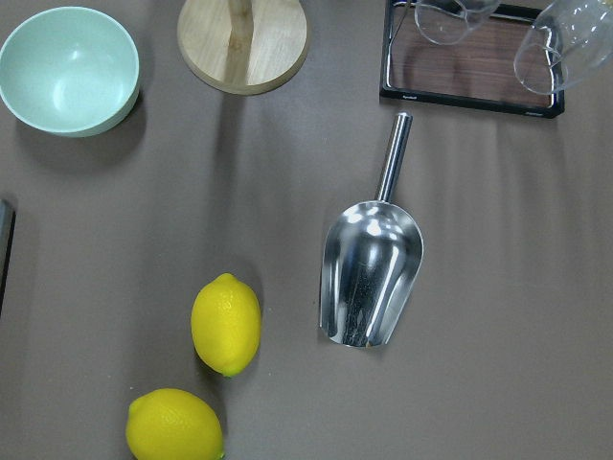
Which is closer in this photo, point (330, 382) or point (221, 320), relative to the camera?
point (221, 320)

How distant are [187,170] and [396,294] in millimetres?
254

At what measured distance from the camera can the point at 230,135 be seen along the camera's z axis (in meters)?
0.484

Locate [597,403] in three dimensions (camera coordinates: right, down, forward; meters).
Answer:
(0.301, 0.183, 0.459)

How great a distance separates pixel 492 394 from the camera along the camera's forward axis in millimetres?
453

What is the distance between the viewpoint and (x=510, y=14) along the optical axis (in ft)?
1.752

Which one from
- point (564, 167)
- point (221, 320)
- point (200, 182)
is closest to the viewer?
point (221, 320)

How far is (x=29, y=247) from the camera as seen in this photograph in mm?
448

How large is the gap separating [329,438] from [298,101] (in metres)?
0.356

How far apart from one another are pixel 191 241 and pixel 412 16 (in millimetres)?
366

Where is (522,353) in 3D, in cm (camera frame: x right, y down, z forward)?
(22.5, 13.0, 46.3)

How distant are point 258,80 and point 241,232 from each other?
0.557 feet

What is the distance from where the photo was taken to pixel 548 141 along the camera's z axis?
0.509 metres

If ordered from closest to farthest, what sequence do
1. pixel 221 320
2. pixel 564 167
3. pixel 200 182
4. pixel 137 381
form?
pixel 221 320 < pixel 137 381 < pixel 200 182 < pixel 564 167

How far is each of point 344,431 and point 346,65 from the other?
39.5cm

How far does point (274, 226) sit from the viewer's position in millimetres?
469

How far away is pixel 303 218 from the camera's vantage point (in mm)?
473

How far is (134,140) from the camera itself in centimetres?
47.6

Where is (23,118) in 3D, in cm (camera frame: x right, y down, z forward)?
(-26.9, -10.4, 41.8)

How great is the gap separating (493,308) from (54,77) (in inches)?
20.69

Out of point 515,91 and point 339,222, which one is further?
point 515,91

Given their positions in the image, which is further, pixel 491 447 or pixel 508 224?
pixel 508 224

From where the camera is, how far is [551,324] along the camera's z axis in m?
0.470
